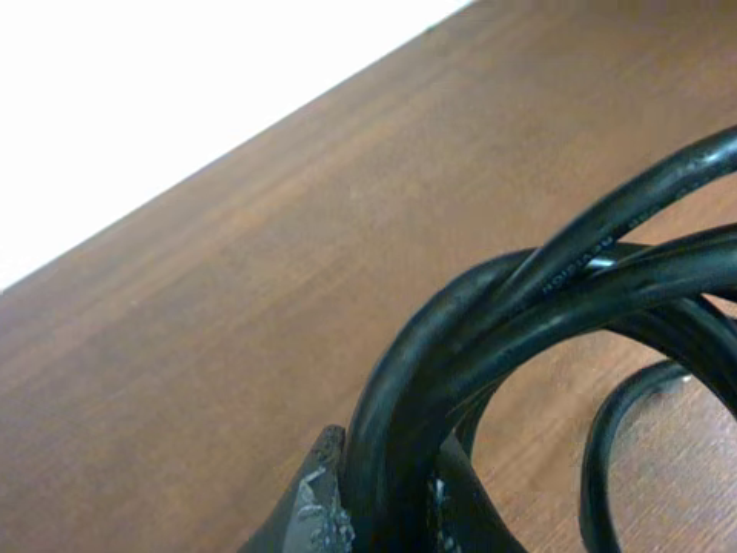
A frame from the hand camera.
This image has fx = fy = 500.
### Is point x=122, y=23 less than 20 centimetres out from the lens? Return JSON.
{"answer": false}

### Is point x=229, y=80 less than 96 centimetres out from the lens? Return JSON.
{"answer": true}

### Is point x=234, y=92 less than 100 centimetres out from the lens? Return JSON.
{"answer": true}

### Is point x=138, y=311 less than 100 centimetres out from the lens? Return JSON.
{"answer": true}

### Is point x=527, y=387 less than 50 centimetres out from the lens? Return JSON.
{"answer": true}

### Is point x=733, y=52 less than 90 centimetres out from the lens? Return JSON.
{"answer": true}

